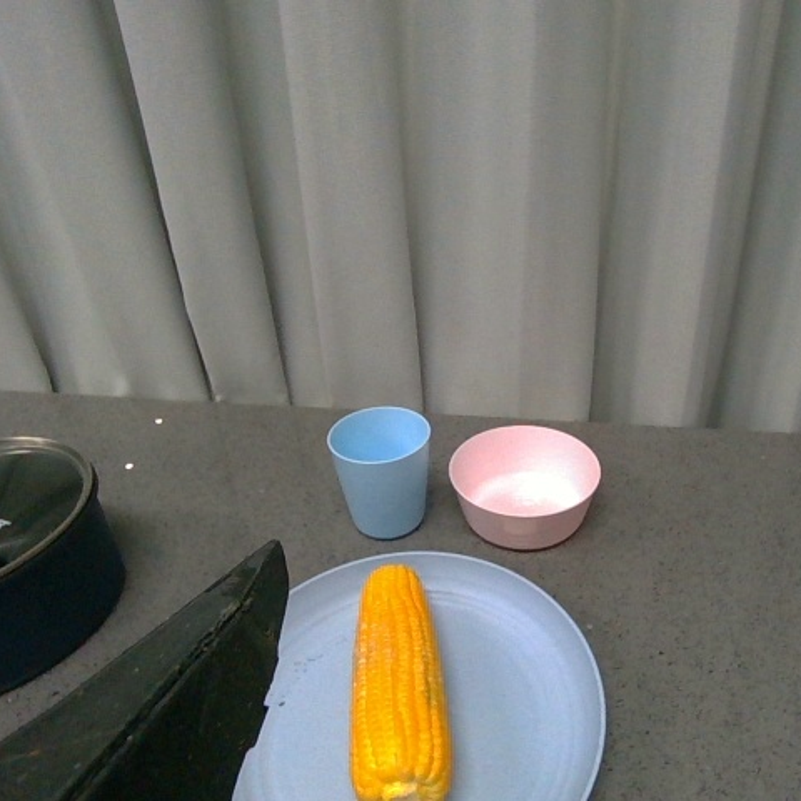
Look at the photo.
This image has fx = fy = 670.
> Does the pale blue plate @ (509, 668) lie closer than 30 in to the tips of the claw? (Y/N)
Y
